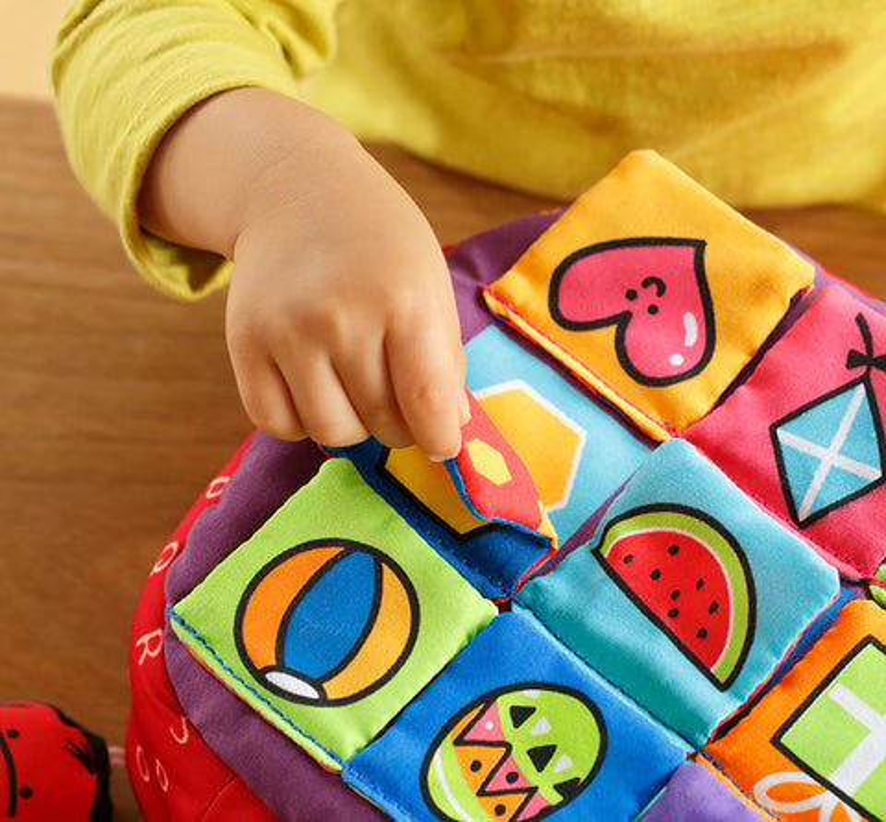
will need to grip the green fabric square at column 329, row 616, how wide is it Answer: It measures about 6 centimetres.
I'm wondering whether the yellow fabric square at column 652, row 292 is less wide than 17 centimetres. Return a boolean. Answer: True
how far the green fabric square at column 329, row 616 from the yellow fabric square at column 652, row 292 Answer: The distance is about 12 centimetres.
